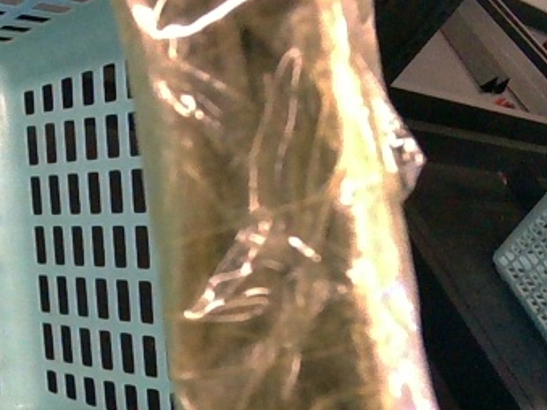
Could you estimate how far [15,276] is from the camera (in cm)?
33.2

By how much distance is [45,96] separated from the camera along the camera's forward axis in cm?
31.8

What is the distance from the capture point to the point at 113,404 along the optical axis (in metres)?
0.303

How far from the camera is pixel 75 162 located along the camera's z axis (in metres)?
0.307

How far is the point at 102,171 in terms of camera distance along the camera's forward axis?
0.969 feet

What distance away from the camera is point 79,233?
31.0 cm
